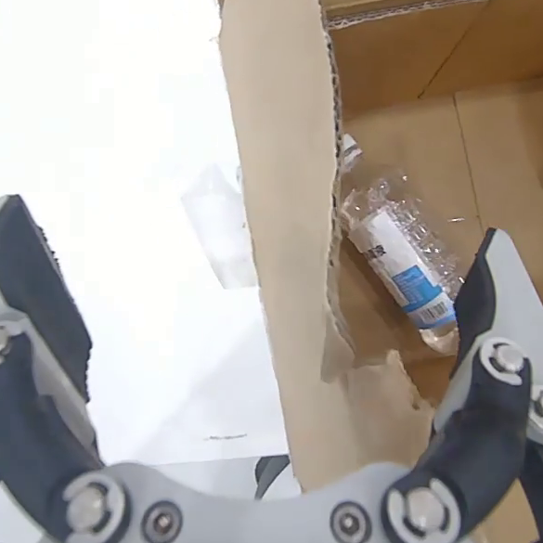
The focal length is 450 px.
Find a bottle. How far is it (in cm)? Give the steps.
Location: (386, 228)
Endpoints: (369, 263), (428, 226)
Size in the image = √((428 - 369)² + (263 - 226)²) = 70 px
Real size ≈ 5.1 cm
Distance = focal length · real size / size in the image = 450 · 5.1 / 70 = 32.8 cm
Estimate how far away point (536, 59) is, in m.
0.346
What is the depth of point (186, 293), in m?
0.386
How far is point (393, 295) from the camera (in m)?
0.344
